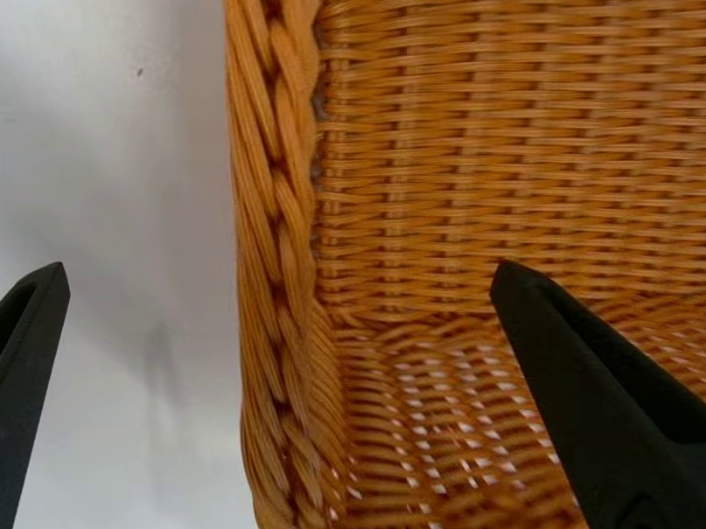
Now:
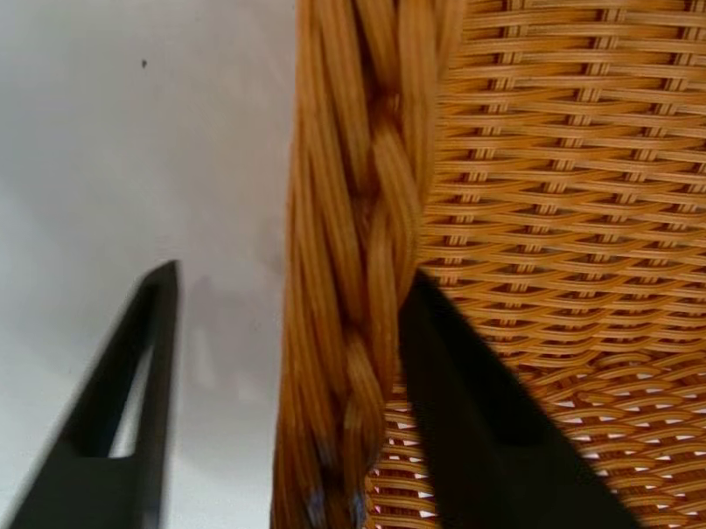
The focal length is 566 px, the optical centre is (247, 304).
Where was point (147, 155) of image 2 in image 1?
[141, 143]
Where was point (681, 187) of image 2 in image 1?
[574, 147]
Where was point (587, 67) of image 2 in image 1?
[476, 55]
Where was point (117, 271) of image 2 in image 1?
[122, 241]
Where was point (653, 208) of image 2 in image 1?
[554, 166]
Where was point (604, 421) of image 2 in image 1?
hidden
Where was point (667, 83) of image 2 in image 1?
[543, 65]
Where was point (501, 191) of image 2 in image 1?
[425, 156]
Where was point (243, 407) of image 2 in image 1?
[234, 365]
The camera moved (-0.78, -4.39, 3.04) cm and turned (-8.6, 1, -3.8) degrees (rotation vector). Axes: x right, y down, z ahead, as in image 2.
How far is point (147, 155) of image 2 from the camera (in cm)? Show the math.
In image 1: (141, 143)
Lens distortion: small
With the camera's turn undone = (141, 143) rotated by (8.6, -1, 3.8) degrees = (139, 38)
Parallax in y = 38 - 155 = -117 px
Pixels from centre = 38 - 304 = -266 px
Depth = (focal length * move down - pixels from centre * move ahead) / parallax = (566 * (-4.39) - (-266) * 3.04) / (-117) = (-2484.74 - (-808.64)) / (-117) = -1676.1 / (-117) = 14.3 cm
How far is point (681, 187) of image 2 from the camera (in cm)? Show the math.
In image 1: (574, 147)
Lens distortion: small
With the camera's turn undone = (574, 147) rotated by (8.6, -1, 3.8) degrees = (590, 76)
Parallax in y = 76 - 187 = -111 px
Pixels from centre = 76 - 304 = -228 px
Depth = (focal length * move down - pixels from centre * move ahead) / parallax = (566 * (-4.39) - (-228) * 3.04) / (-111) = (-2484.74 - (-693.12)) / (-111) = -1791.62 / (-111) = 16.1 cm
